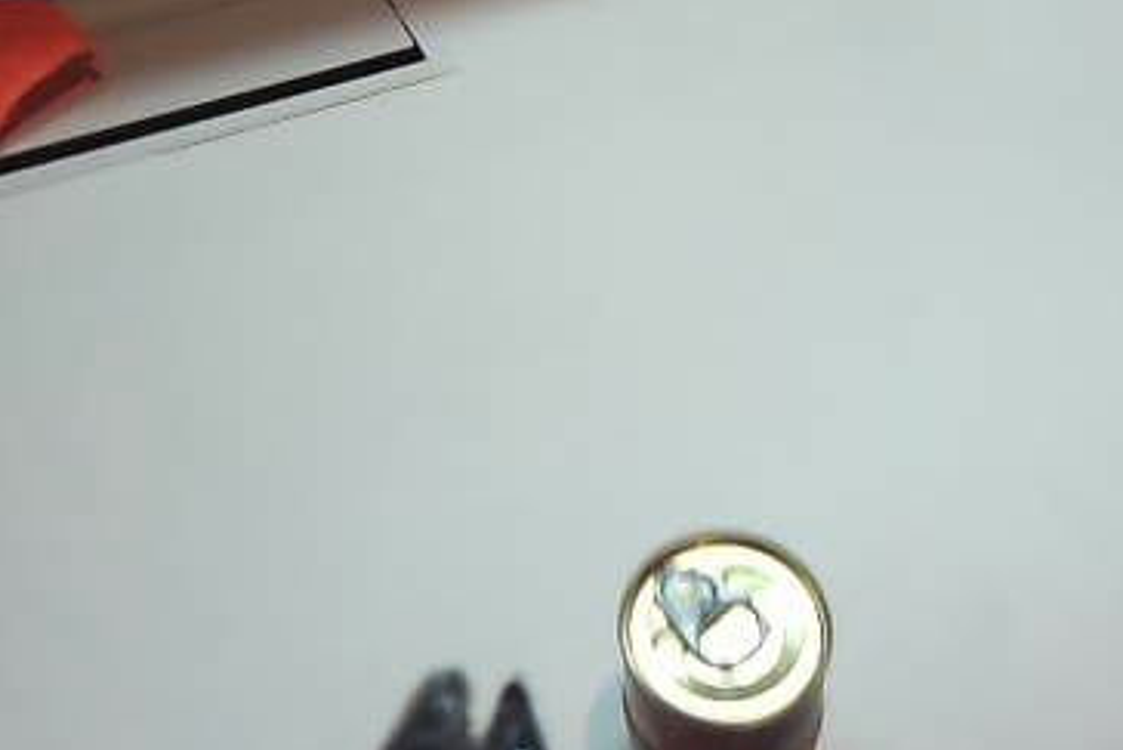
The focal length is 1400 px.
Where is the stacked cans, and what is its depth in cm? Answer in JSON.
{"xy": [720, 689], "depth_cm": 33.7}
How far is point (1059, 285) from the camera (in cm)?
54.3
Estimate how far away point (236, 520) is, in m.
0.470
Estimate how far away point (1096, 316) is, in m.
0.531
